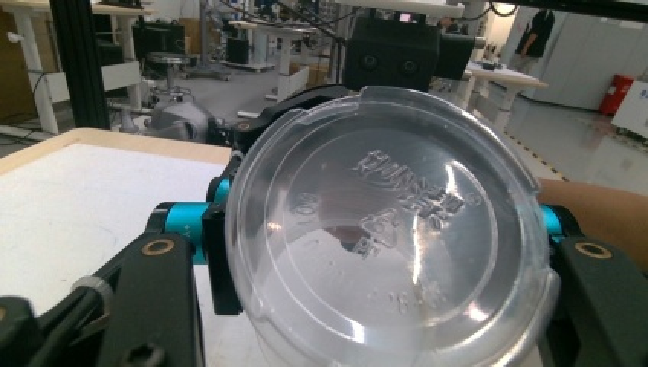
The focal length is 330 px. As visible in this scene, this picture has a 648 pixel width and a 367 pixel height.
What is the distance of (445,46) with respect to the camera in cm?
15.6

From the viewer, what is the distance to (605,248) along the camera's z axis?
0.070 metres

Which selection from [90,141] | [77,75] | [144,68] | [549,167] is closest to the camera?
[90,141]

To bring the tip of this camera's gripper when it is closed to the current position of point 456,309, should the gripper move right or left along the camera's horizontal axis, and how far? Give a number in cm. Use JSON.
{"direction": "right", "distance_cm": 1.8}

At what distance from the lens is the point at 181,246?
71mm

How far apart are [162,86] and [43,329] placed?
10.950 feet

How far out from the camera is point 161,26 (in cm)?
320.3

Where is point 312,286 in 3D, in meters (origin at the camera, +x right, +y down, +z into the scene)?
(-0.003, 0.023, 0.075)

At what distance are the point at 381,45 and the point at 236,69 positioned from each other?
4897 mm

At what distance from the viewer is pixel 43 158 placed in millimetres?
462

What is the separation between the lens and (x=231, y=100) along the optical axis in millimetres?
3226

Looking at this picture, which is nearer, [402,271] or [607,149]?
[402,271]

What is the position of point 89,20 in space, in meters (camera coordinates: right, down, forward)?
(-0.784, -0.543, 1.098)

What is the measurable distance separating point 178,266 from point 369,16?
0.475 feet

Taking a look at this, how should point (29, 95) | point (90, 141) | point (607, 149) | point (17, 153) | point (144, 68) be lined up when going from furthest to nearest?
point (607, 149) > point (144, 68) > point (29, 95) > point (90, 141) > point (17, 153)

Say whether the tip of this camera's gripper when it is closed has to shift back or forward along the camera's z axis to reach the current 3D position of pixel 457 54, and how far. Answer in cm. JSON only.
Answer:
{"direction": "forward", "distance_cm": 4.3}

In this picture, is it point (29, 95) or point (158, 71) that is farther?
point (158, 71)

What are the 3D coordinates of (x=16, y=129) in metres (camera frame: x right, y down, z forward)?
(-1.797, -0.316, 1.920)

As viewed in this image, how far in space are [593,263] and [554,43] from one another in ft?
18.551

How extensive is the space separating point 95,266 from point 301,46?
3427 mm

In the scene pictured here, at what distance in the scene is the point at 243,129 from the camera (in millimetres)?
159

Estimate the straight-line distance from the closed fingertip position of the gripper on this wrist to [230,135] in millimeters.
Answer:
1953

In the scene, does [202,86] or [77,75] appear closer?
[77,75]

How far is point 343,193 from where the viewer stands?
78 mm

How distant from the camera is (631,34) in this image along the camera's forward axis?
4.316 m

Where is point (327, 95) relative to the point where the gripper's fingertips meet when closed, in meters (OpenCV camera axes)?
(-0.007, -0.058, 0.078)
